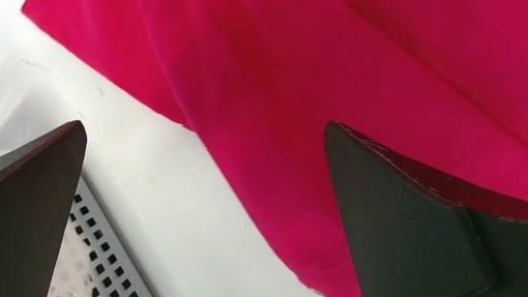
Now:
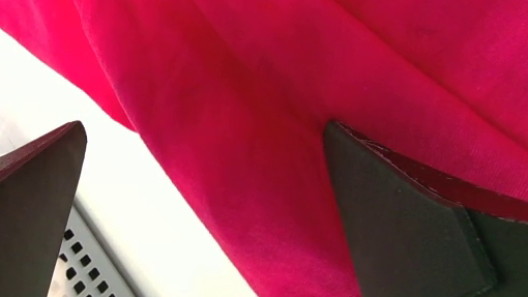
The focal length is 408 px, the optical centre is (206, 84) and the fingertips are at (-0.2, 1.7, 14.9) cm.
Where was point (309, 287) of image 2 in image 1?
[321, 243]
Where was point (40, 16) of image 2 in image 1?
[94, 25]
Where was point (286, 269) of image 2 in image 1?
[302, 229]
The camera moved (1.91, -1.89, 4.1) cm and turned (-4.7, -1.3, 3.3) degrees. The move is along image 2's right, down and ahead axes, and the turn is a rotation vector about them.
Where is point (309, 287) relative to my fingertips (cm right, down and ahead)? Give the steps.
Match in image 1: (321, 243)
Lens distortion: small
Without the rotation = (321, 243) rotated by (4.7, 1.3, -3.3) degrees = (336, 200)
Shift in y = 200 - 287 = -87 px
Pixels from centre = 200 - 84 = 116 px
Depth = (focal length * move down - pixels from centre * move ahead) / shift = (408 * (-1.89) - 116 * 4.1) / (-87) = (-771.12 - 475.6) / (-87) = -1246.72 / (-87) = 14.3 cm
Right of the camera = (x - centre x) * depth / focal length = (309 - 206) * 14.3 / 408 = 3.6 cm
Down from the camera = (y - centre y) * depth / focal length = (287 - 84) * 14.3 / 408 = 7.1 cm
From the fingertips = (right, down, depth) - fingertips = (3.6, 7.1, 14.3) - (-0.2, 1.7, 14.9) = (3.8, 5.4, -0.6) cm
Between the fingers? no
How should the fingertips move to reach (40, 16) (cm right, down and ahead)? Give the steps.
Match in image 1: (94, 25)
Lens distortion: small
Without the rotation = (94, 25) rotated by (4.7, 1.3, -3.3) degrees = (98, -3)
Shift in x = 98 - 40 = 58 px
Pixels from centre = 98 - 206 = -108 px
Depth = (focal length * move right - pixels from centre * move ahead) / shift = (408 * 1.91 - (-108) * 4.1) / 58 = (779.28 - (-442.8)) / 58 = 1222.08 / 58 = 21.1 cm
Right of the camera = (x - centre x) * depth / focal length = (40 - 206) * 21.1 / 408 = -8.6 cm
Down from the camera = (y - centre y) * depth / focal length = (16 - 84) * 21.1 / 408 = -3.5 cm
From the fingertips = (right, down, depth) - fingertips = (-8.6, -3.5, 21.1) - (-0.2, 1.7, 14.9) = (-8.4, -5.2, 6.2) cm
Between the fingers? no
